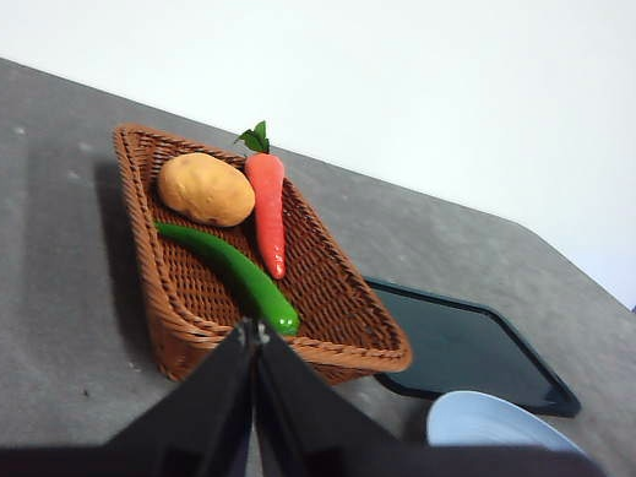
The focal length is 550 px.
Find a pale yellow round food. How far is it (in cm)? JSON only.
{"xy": [201, 188], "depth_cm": 48.9}
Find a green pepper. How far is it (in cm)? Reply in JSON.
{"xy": [261, 298], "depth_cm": 40.7}
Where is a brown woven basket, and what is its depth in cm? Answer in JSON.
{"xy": [188, 326], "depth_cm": 30.2}
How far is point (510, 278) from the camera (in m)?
0.836
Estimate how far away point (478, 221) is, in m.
1.042
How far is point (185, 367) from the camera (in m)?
0.338
